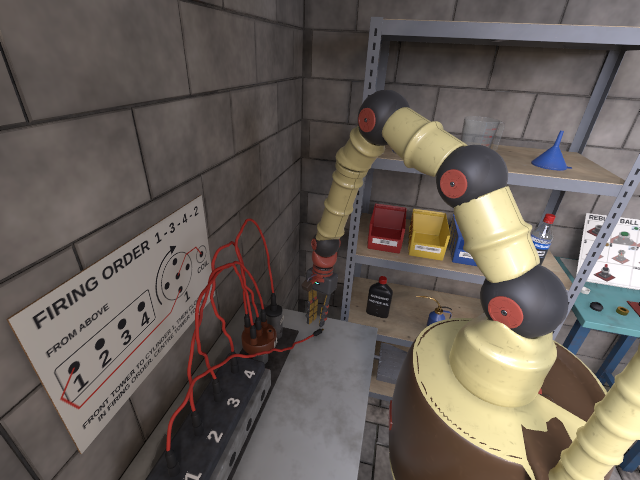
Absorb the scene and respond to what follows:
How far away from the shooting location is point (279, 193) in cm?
152.3

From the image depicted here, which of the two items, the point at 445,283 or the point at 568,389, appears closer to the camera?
the point at 568,389

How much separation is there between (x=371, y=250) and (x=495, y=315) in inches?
36.37

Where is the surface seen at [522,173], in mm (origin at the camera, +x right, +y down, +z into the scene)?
(685, -225, 1130)

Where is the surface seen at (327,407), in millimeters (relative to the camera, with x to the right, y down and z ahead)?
(21, 465, 926)

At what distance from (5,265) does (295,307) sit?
1.798m

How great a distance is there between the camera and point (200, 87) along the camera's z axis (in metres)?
0.824

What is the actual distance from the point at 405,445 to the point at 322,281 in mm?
476

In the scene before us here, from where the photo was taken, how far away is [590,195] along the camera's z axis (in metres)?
1.516

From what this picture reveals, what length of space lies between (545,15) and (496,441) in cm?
149.5

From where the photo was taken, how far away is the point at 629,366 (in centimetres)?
38.0

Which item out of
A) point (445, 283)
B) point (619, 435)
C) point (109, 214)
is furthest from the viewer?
point (445, 283)

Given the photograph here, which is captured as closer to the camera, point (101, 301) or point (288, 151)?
point (101, 301)

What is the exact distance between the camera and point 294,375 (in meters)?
1.013

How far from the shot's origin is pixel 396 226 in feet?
5.384

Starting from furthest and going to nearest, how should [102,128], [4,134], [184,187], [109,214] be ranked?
[184,187]
[109,214]
[102,128]
[4,134]

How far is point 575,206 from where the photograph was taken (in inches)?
61.11

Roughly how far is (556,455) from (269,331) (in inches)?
27.21

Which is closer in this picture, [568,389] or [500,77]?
[568,389]

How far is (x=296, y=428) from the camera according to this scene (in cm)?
87.1

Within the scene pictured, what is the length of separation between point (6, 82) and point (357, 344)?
3.418ft

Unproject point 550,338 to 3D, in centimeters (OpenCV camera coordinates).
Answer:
(39.0, 16.6, 56.4)

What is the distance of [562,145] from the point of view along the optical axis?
1.451m
